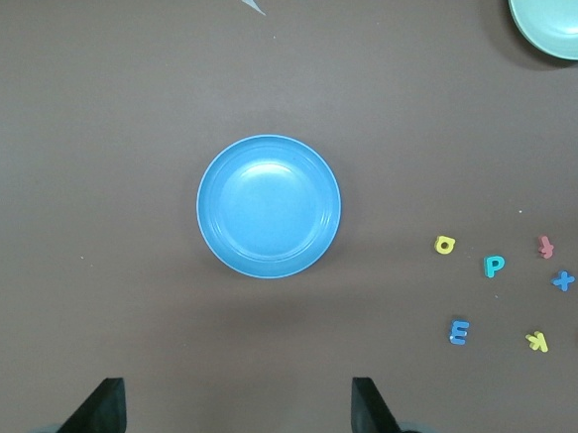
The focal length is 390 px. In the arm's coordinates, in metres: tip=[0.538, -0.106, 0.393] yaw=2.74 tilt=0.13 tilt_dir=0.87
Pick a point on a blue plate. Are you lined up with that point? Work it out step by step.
Blue plate: pixel (268, 196)
Where the gripper would land: (267, 226)
Gap right in the picture ≈ 0.003 m
Gap up in the picture ≈ 0.042 m
Picture right, in the arm's axes = (cos(yaw), sin(yaw)) = (cos(2.74), sin(2.74)) = (-0.920, 0.391)
Picture up, in the arm's axes = (-sin(yaw), cos(yaw)) = (-0.391, -0.920)
Move = gap right × picture right + gap up × picture up = 0.003 × (-0.920, 0.391) + 0.042 × (-0.391, -0.920) = (-0.019, -0.037) m
New position = tip + move = (0.538, -0.106) + (-0.019, -0.037) = (0.519, -0.143) m
Distance to move = √((-0.019)² + (-0.037)²) = 0.042 m
Lined up (within 0.02 m)? 0.042 ≥ 0.02, so no
